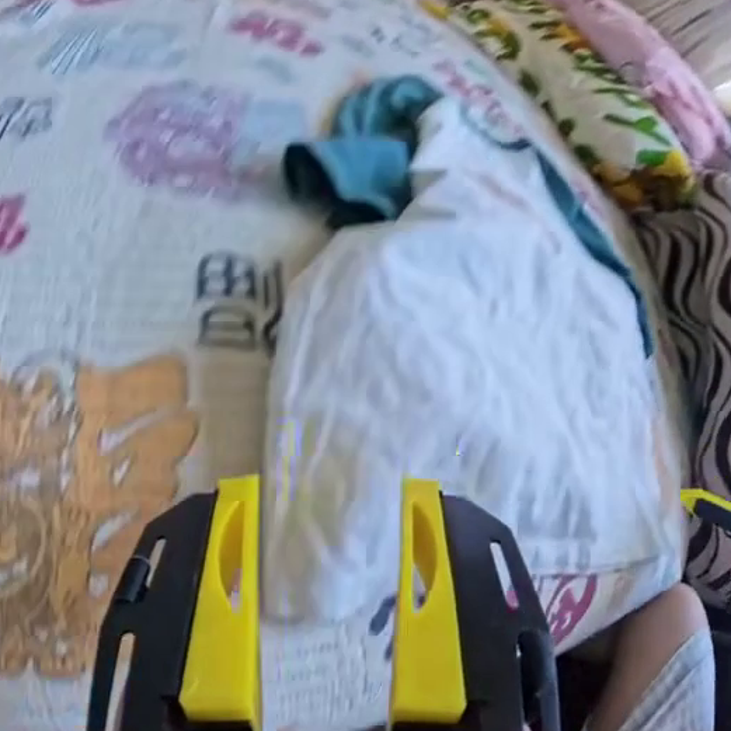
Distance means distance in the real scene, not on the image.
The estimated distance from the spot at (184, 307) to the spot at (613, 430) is 46.1 cm.
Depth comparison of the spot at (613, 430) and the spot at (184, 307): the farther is the spot at (613, 430).
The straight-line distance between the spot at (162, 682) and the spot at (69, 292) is 21.7 cm.
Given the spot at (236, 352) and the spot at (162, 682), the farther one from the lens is the spot at (236, 352).
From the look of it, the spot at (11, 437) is 14.6 cm from the camera.
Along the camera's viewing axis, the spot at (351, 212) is 30.9 cm out.
